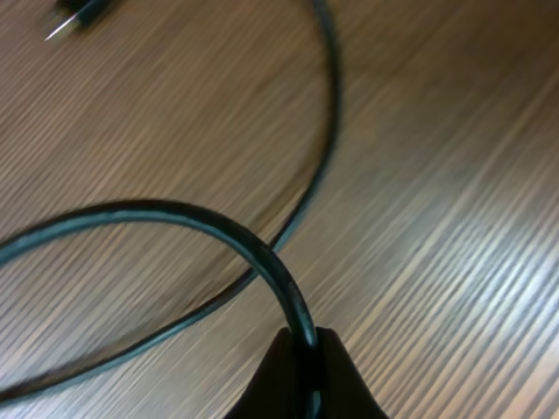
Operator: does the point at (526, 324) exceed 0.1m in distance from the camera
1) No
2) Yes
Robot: 2
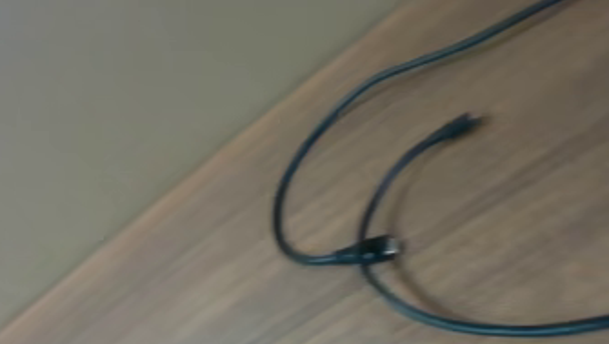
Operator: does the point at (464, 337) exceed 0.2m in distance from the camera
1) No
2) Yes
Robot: 2
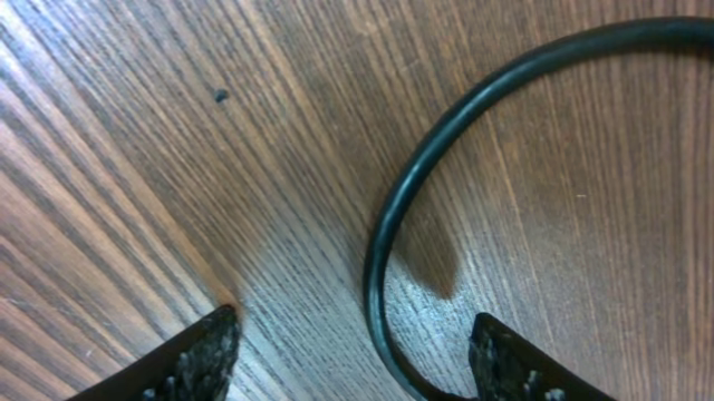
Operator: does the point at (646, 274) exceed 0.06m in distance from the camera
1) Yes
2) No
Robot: 1
